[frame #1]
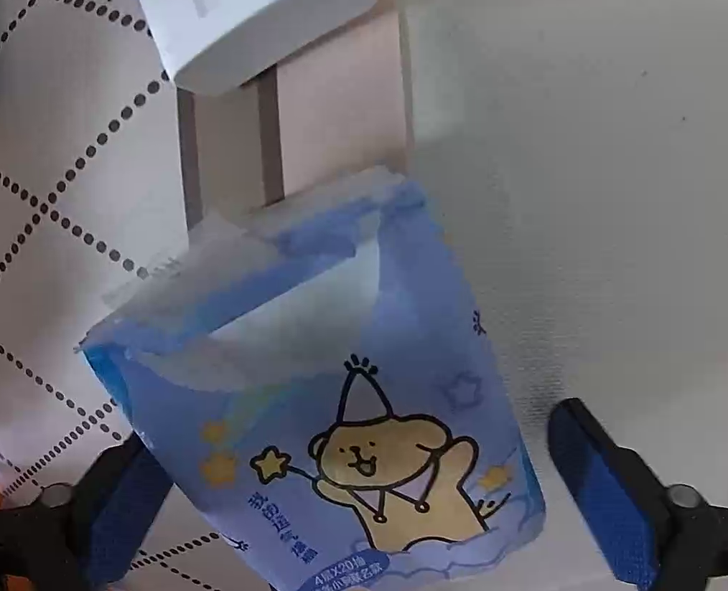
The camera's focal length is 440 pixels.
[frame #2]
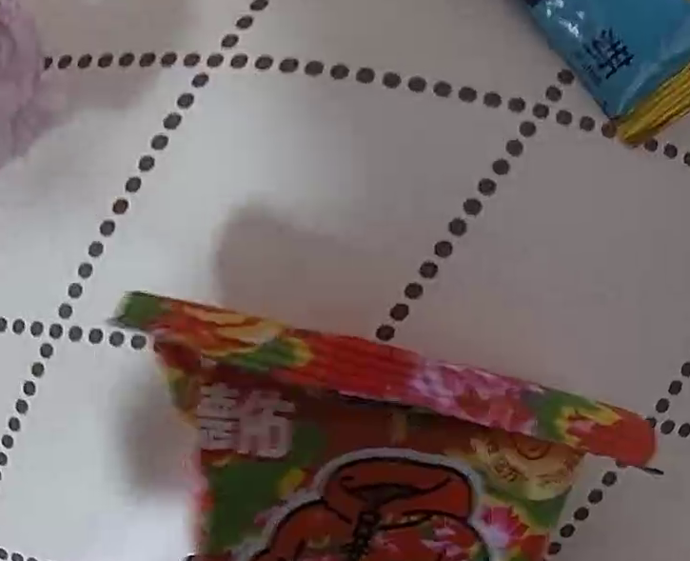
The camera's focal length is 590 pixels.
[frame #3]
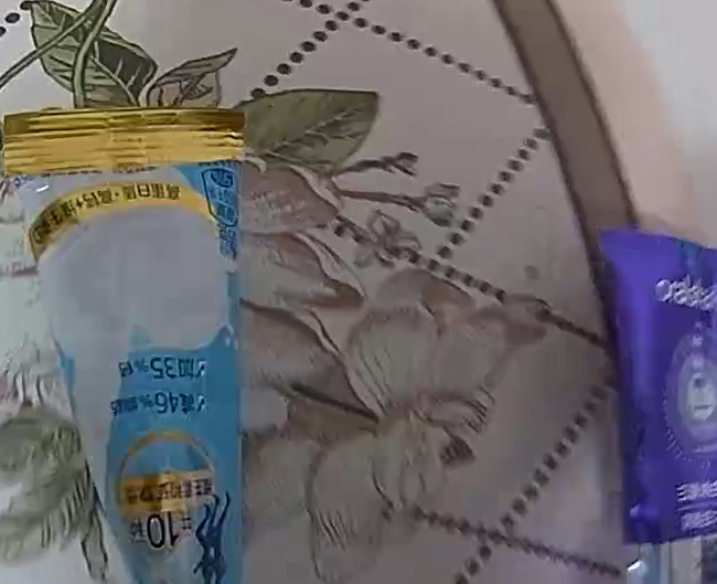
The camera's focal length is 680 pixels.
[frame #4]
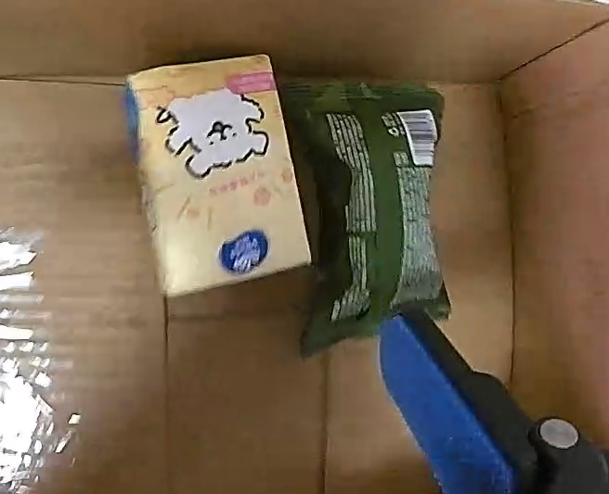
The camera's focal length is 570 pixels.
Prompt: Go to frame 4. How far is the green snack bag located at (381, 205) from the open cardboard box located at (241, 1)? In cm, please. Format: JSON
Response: {"answer_cm": 10.3}

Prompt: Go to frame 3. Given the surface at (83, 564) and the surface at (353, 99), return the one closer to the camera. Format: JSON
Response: {"answer": "surface at (83, 564)"}

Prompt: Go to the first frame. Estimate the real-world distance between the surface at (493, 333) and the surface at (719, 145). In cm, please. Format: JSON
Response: {"answer_cm": 7.4}

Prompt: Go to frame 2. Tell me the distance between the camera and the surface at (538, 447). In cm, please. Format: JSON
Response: {"answer_cm": 8.9}

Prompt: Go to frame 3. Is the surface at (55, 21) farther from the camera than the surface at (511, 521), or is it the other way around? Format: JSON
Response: {"answer": "surface at (511, 521)"}

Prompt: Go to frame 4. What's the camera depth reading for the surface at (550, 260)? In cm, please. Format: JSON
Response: {"answer_cm": 29.6}

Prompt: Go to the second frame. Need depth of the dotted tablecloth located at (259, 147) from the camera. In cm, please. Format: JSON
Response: {"answer_cm": 12.8}

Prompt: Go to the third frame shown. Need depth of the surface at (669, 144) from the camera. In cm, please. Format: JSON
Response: {"answer_cm": 22.4}

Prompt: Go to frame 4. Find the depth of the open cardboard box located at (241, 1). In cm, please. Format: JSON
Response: {"answer_cm": 19.5}

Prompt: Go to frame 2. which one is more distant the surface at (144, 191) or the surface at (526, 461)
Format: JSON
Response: {"answer": "surface at (144, 191)"}

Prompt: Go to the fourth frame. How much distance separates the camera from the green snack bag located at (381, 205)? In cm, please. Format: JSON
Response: {"answer_cm": 24.5}

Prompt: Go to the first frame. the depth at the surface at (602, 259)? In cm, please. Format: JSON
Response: {"answer_cm": 8.5}

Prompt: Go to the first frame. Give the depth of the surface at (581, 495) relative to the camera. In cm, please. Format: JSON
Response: {"answer_cm": 8.3}

